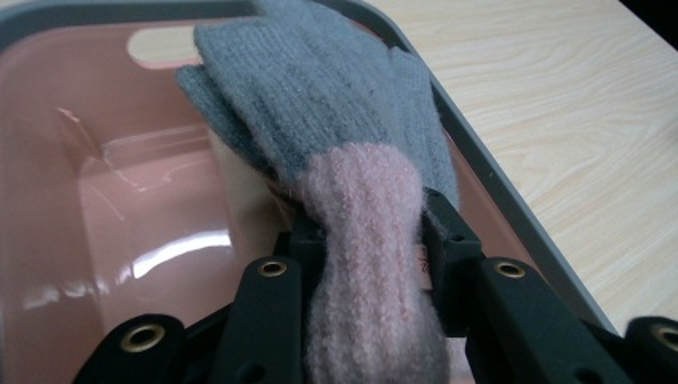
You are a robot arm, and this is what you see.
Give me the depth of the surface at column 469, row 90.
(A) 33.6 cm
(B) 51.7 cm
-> (A)
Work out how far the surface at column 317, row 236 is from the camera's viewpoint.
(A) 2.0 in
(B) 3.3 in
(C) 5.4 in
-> (B)
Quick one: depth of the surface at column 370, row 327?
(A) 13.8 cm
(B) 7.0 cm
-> (B)
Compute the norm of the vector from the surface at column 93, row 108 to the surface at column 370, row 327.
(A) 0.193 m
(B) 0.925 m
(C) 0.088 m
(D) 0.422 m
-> (A)
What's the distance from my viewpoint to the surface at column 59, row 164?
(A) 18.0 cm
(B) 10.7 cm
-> (A)
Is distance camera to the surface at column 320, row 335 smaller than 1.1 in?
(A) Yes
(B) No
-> (B)
